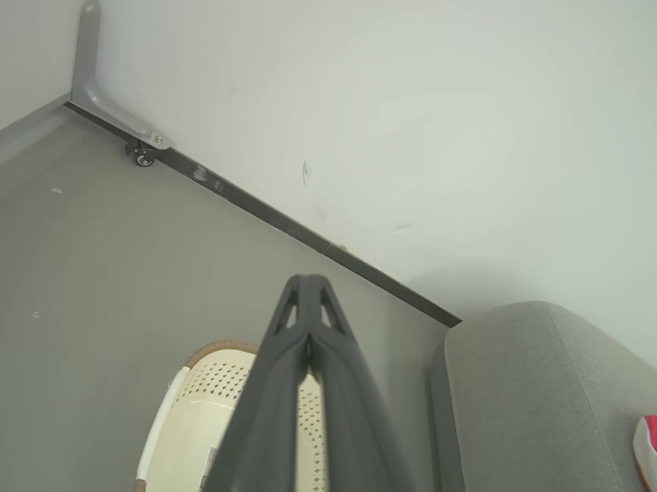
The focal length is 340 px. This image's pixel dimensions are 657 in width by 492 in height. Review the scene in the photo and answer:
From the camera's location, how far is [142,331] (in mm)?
535

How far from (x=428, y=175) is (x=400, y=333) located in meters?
0.426

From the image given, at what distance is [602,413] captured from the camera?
0.491 m

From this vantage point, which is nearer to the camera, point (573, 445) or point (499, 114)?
point (573, 445)

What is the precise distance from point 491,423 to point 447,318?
0.466 m

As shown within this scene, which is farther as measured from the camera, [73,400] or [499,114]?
[499,114]

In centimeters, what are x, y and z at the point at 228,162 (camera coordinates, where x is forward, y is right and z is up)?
(80.2, -24.3, 20.2)

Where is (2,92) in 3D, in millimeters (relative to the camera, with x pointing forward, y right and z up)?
(500, -534, 254)

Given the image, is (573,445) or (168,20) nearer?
(573,445)

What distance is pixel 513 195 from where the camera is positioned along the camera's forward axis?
0.756m

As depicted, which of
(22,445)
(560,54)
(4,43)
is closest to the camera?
(22,445)

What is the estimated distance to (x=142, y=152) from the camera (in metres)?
0.744

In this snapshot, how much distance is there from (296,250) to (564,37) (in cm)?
68.3

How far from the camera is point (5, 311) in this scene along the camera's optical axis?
1.442ft

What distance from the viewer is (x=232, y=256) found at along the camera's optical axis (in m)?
0.744

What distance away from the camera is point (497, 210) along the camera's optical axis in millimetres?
783

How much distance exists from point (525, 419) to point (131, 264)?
748 mm

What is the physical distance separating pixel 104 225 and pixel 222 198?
0.292 m

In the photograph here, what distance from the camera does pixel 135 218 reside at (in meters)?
0.664

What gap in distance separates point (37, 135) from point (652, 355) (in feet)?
5.647

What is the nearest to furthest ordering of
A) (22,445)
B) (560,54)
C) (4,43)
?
(22,445) → (4,43) → (560,54)

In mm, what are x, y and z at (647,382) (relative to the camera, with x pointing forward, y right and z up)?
(591, 589, -251)

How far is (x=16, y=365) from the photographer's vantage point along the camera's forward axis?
0.410 m
